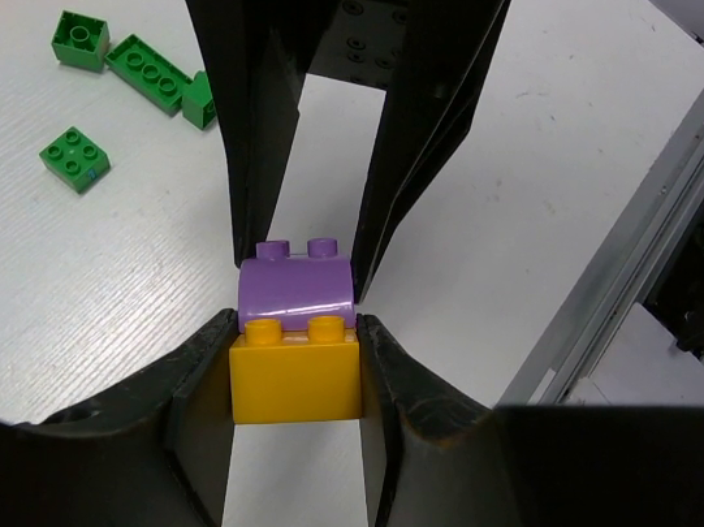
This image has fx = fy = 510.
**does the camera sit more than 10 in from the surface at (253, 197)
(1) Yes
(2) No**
2

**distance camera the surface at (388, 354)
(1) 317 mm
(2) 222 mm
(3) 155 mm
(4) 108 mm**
4

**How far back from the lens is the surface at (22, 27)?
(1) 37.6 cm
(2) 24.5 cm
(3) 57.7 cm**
1

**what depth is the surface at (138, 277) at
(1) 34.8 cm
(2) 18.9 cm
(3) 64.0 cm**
1

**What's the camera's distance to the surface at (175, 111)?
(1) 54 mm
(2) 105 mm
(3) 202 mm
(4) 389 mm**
4

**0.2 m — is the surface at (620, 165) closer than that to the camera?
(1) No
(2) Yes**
1

